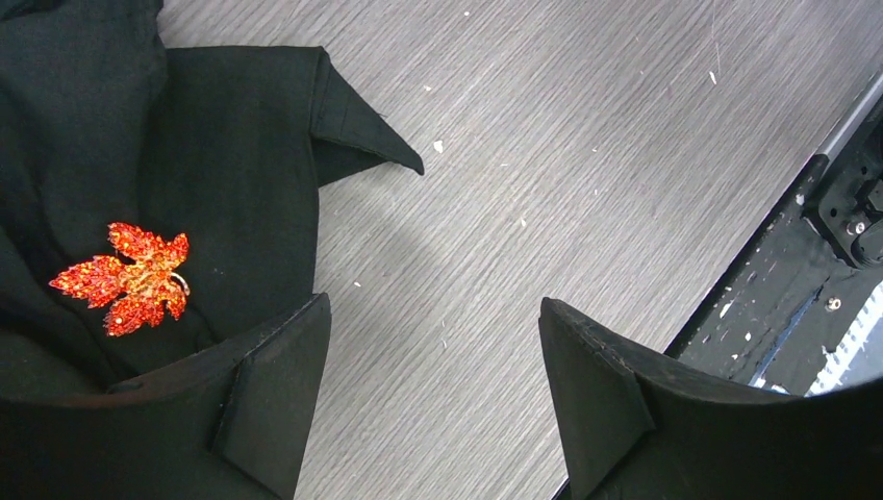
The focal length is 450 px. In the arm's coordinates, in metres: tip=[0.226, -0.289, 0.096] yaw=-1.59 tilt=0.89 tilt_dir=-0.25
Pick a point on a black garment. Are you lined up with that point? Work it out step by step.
Black garment: pixel (173, 141)
Going straight down, the gripper lands at: (388, 285)
Error right in the image: about -0.094 m
Error up in the image: about 0.064 m
Image right, in the arm's axes = (cos(yaw), sin(yaw)) = (cos(-1.59), sin(-1.59)) = (-0.019, -1.000)
Image up, in the arm's axes = (-sin(yaw), cos(yaw)) = (1.000, -0.019)
Move = error right * image right + error up * image up = -0.094 * (-0.019, -1.000) + 0.064 * (1.000, -0.019) = (0.066, 0.093) m
Target = tip + move = (0.226, -0.289) + (0.066, 0.093) = (0.292, -0.196) m
Distance to move = sqrt(0.066^2 + 0.093^2) = 0.114 m
Lined up (within 0.02 m)? 0.114 >= 0.02, so no
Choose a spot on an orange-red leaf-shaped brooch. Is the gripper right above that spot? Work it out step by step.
Orange-red leaf-shaped brooch: pixel (102, 278)
Going straight down, the gripper lands at: (388, 285)
Error right in the image: about -0.117 m
Error up in the image: about 0.008 m
Image right, in the arm's axes = (cos(yaw), sin(yaw)) = (cos(-1.59), sin(-1.59)) = (-0.019, -1.000)
Image up, in the arm's axes = (-sin(yaw), cos(yaw)) = (1.000, -0.019)
Move = error right * image right + error up * image up = -0.117 * (-0.019, -1.000) + 0.008 * (1.000, -0.019) = (0.010, 0.117) m
Target = tip + move = (0.226, -0.289) + (0.010, 0.117) = (0.236, -0.172) m
Distance to move = sqrt(0.010^2 + 0.117^2) = 0.117 m
Lined up (within 0.02 m)? 0.117 >= 0.02, so no
